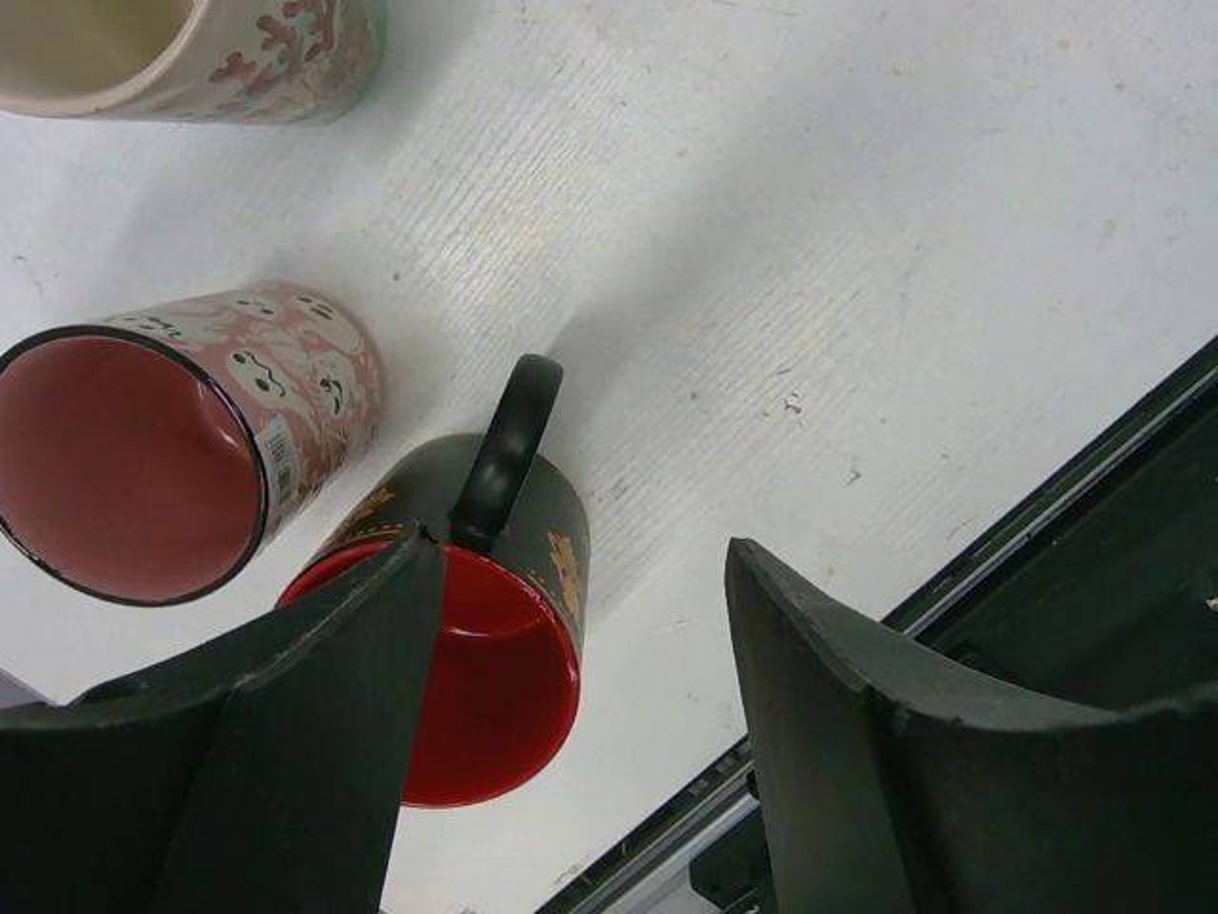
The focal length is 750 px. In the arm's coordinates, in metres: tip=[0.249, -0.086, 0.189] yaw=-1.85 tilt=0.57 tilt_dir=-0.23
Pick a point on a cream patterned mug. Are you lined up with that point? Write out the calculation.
Cream patterned mug: at (208, 46)
Where the gripper would land: (612, 373)
Offset right in the image ≈ -0.087 m
Offset up in the image ≈ 0.099 m
Image right, in the arm's axes = (cos(yaw), sin(yaw)) = (cos(-1.85), sin(-1.85)) = (-0.276, -0.961)
Image up, in the arm's axes = (-sin(yaw), cos(yaw)) = (0.961, -0.276)
Move = offset right * image right + offset up * image up = -0.087 * (-0.276, -0.961) + 0.099 * (0.961, -0.276) = (0.119, 0.056) m
Goal = tip + move = (0.249, -0.086) + (0.119, 0.056) = (0.368, -0.030) m
Distance to move = sqrt(0.119^2 + 0.056^2) = 0.132 m
Lined up (within 0.02 m)? 0.132 >= 0.02, so no
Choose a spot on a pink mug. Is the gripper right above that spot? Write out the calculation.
Pink mug: at (155, 457)
Where the gripper would land: (612, 373)
Offset right in the image ≈ -0.172 m
Offset up in the image ≈ -0.024 m
Image right, in the arm's axes = (cos(yaw), sin(yaw)) = (cos(-1.85), sin(-1.85)) = (-0.276, -0.961)
Image up, in the arm's axes = (-sin(yaw), cos(yaw)) = (0.961, -0.276)
Move = offset right * image right + offset up * image up = -0.172 * (-0.276, -0.961) + (-0.024) * (0.961, -0.276) = (0.024, 0.172) m
Goal = tip + move = (0.249, -0.086) + (0.024, 0.172) = (0.273, 0.086) m
Distance to move = sqrt(0.024^2 + 0.172^2) = 0.174 m
Lined up (within 0.02 m)? 0.174 >= 0.02, so no
